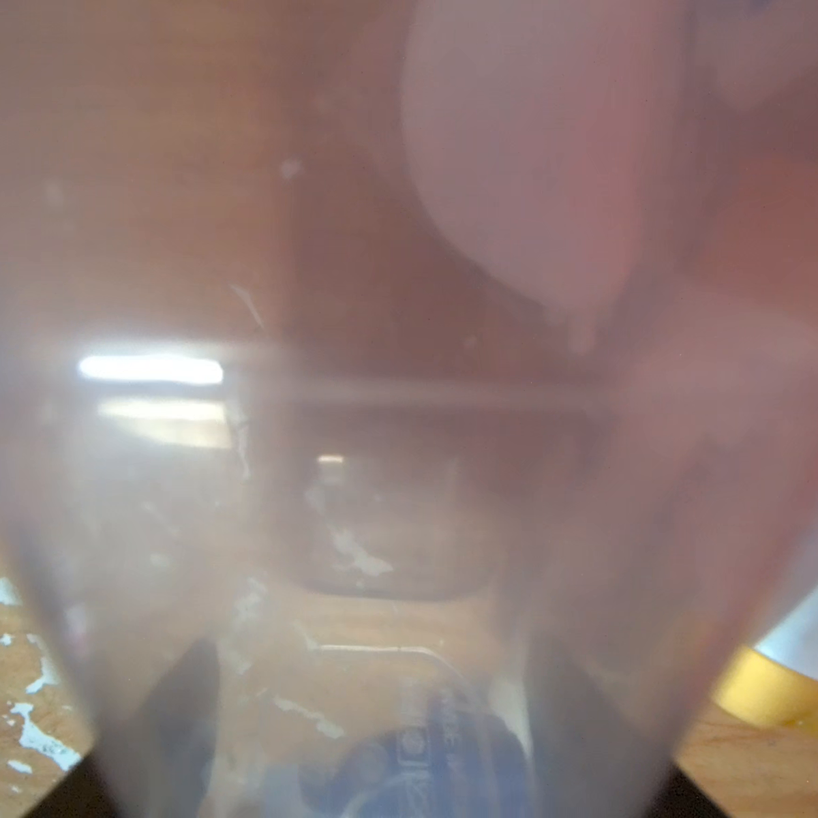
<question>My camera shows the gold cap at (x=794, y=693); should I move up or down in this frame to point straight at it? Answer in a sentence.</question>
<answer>Judging by the wrist camera, the tool tip reaches alignment with the gold cap at (x=794, y=693) by moving down.</answer>
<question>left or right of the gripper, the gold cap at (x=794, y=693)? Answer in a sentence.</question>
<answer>To line up with the gold cap at (x=794, y=693), the gripper must shift right.</answer>
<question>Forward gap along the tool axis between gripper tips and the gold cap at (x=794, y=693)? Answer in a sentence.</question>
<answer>Along the gripper's pointing direction, the gold cap at (x=794, y=693) lies ahead of the fingertips by 18 mm.</answer>
